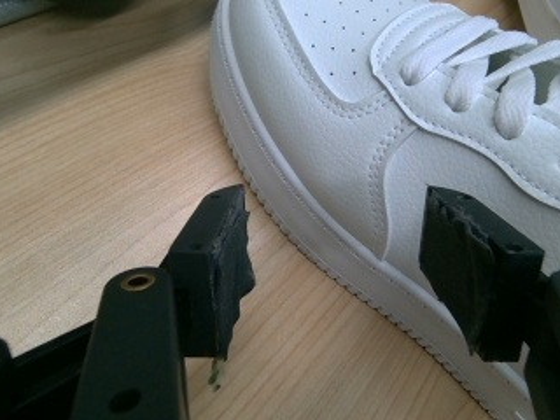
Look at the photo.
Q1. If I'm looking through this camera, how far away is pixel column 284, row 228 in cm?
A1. 15.5 centimeters.

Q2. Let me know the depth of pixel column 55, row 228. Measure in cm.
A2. 13.8 centimeters.

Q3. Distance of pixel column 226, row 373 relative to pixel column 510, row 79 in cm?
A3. 13.1 centimeters.

